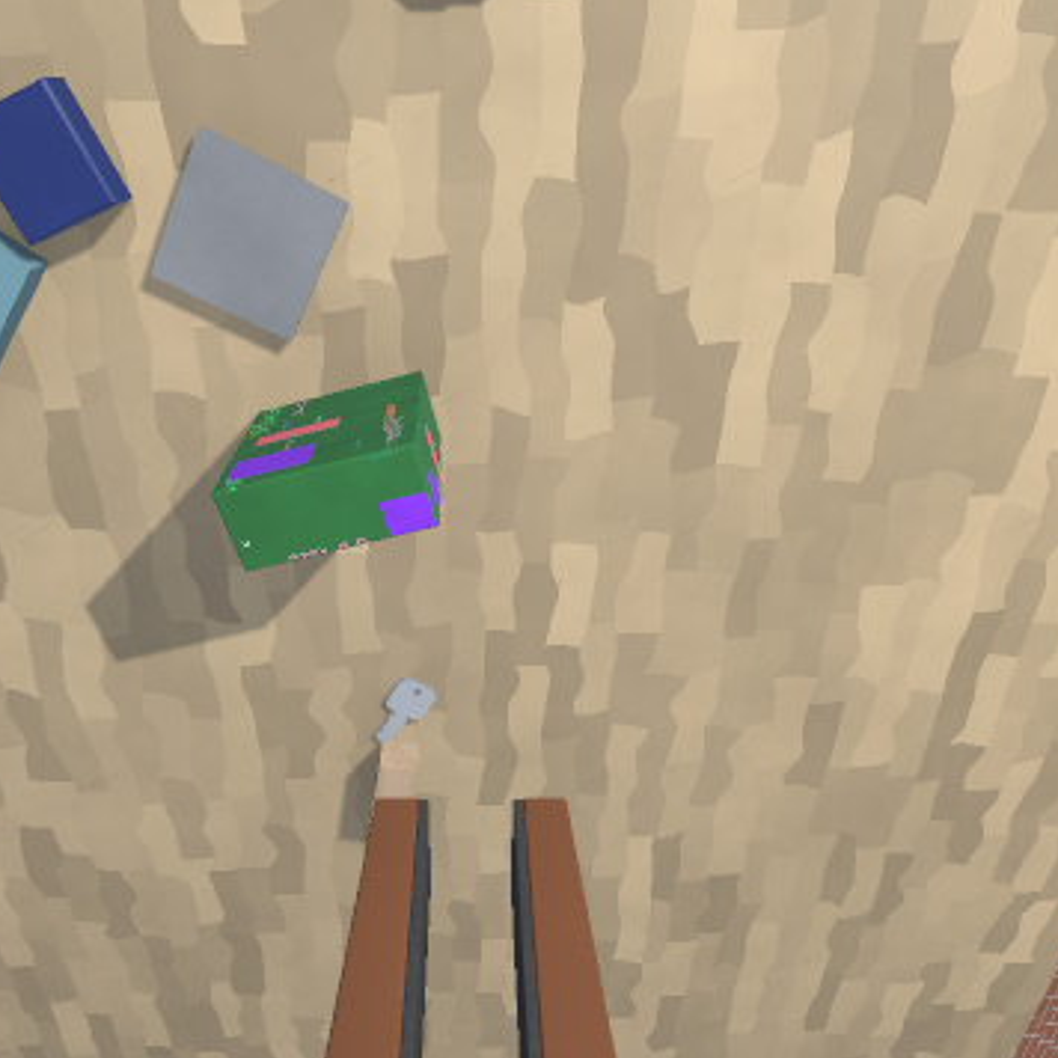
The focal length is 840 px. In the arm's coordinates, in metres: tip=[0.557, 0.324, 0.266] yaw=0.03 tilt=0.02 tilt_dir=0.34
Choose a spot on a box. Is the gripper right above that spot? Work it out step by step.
Box: at (334, 474)
Spot straight below the gripper: (457, 382)
Offset right in the image: about -0.042 m
Offset up in the image: about -0.006 m
Image right, in the arm's axes = (cos(yaw), sin(yaw)) = (cos(0.03), sin(0.03)) = (1.000, 0.030)
Image up, in the arm's axes = (-sin(yaw), cos(yaw)) = (-0.030, 1.000)
Move = offset right * image right + offset up * image up = -0.042 * (1.000, 0.030) + (-0.006) * (-0.030, 1.000) = (-0.042, -0.007) m
Goal = tip + move = (0.557, 0.324) + (-0.042, -0.007) = (0.515, 0.317) m
Length of the move = sqrt((-0.042)^2 + (-0.007)^2) = 0.043 m
Lined up (within 0.02 m)? 0.043 >= 0.02, so no
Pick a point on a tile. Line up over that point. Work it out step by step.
Tile: at (248, 236)
Spot straight below the gripper: (457, 382)
Offset right in the image: about -0.078 m
Offset up in the image: about 0.059 m
Image right, in the arm's axes = (cos(yaw), sin(yaw)) = (cos(0.03), sin(0.03)) = (1.000, 0.030)
Image up, in the arm's axes = (-sin(yaw), cos(yaw)) = (-0.030, 1.000)
Move = offset right * image right + offset up * image up = -0.078 * (1.000, 0.030) + 0.059 * (-0.030, 1.000) = (-0.080, 0.057) m
Goal = tip + move = (0.557, 0.324) + (-0.080, 0.057) = (0.477, 0.381) m
Length of the move = sqrt((-0.080)^2 + 0.057^2) = 0.098 m
Lined up before the move (within 0.02 m)? 0.098 >= 0.02, so no
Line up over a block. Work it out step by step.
Block: at (43, 158)
Spot straight below the gripper: (457, 382)
Offset right in the image: about -0.142 m
Offset up in the image: about 0.086 m
Image right, in the arm's axes = (cos(yaw), sin(yaw)) = (cos(0.03), sin(0.03)) = (1.000, 0.030)
Image up, in the arm's axes = (-sin(yaw), cos(yaw)) = (-0.030, 1.000)
Move = offset right * image right + offset up * image up = -0.142 * (1.000, 0.030) + 0.086 * (-0.030, 1.000) = (-0.145, 0.082) m
Goal = tip + move = (0.557, 0.324) + (-0.145, 0.082) = (0.412, 0.406) m
Length of the move = sqrt((-0.145)^2 + 0.082^2) = 0.167 m
Lined up before the move (within 0.02 m)? 0.167 >= 0.02, so no
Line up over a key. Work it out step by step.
Key: at (405, 705)
Spot straight below the gripper: (457, 382)
Offset right in the image: about -0.028 m
Offset up in the image: about -0.168 m
Image right, in the arm's axes = (cos(yaw), sin(yaw)) = (cos(0.03), sin(0.03)) = (1.000, 0.030)
Image up, in the arm's axes = (-sin(yaw), cos(yaw)) = (-0.030, 1.000)
Move = offset right * image right + offset up * image up = -0.028 * (1.000, 0.030) + (-0.168) * (-0.030, 1.000) = (-0.023, -0.169) m
Goal = tip + move = (0.557, 0.324) + (-0.023, -0.169) = (0.534, 0.155) m
Length of the move = sqrt((-0.023)^2 + (-0.169)^2) = 0.171 m
Lined up before the move (within 0.02 m)? 0.171 >= 0.02, so no
